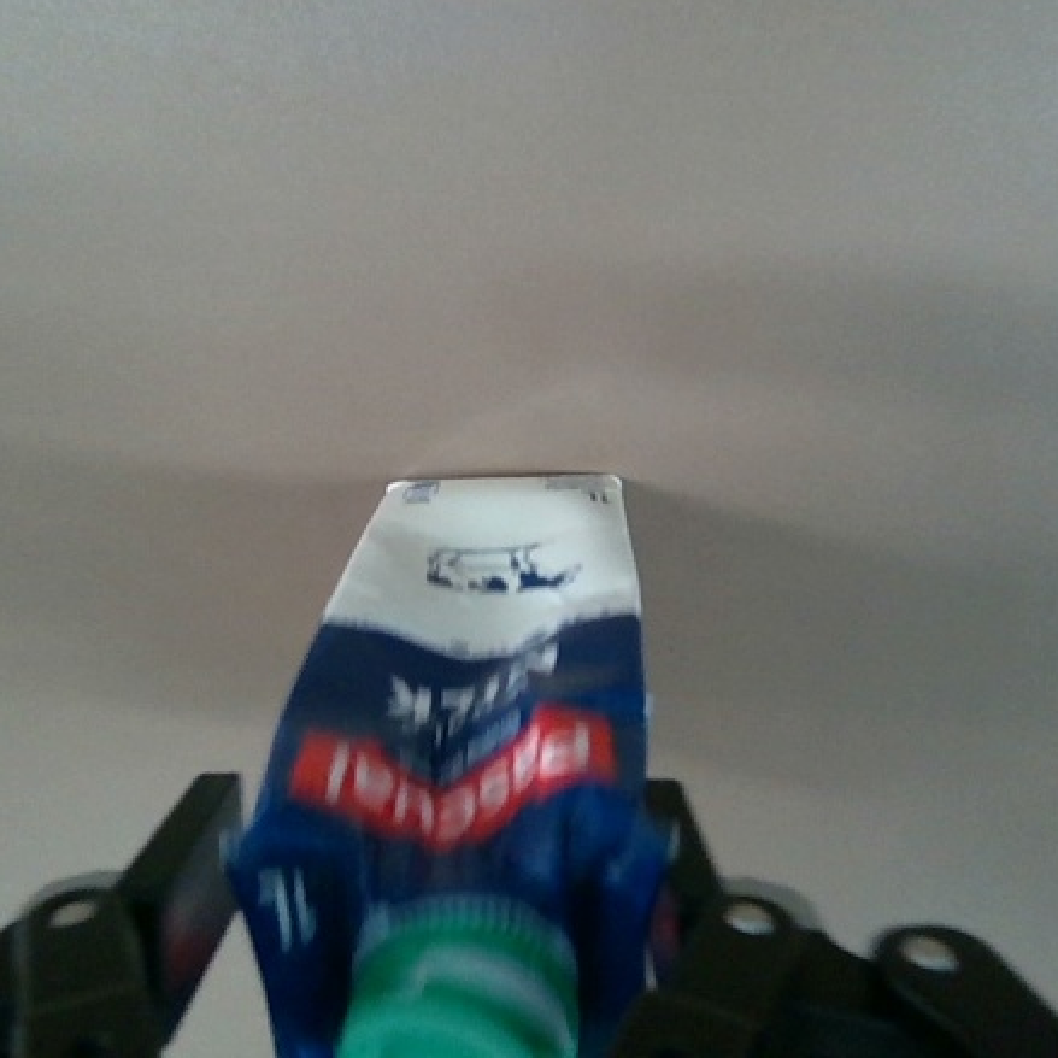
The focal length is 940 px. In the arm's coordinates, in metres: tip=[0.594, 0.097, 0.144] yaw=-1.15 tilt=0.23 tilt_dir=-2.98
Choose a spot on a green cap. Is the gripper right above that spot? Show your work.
Green cap: pixel (466, 986)
Going straight down, the gripper lands at: (446, 822)
Gap right in the image ≈ 0.007 m
Gap up in the image ≈ 0.003 m
Image right, in the arm's axes = (cos(yaw), sin(yaw)) = (cos(-1.15), sin(-1.15)) = (0.408, -0.913)
Image up, in the arm's axes = (-sin(yaw), cos(yaw)) = (0.913, 0.408)
Move = gap right × image right + gap up × image up = 0.007 × (0.408, -0.913) + 0.003 × (0.913, 0.408) = (0.006, -0.005) m
New position = tip + move = (0.594, 0.097) + (0.006, -0.005) = (0.600, 0.092) m
Distance to move = √(0.006² + (-0.005)²) = 0.008 m
Lined up (within 0.02 m)? 0.008 < 0.02, so yes
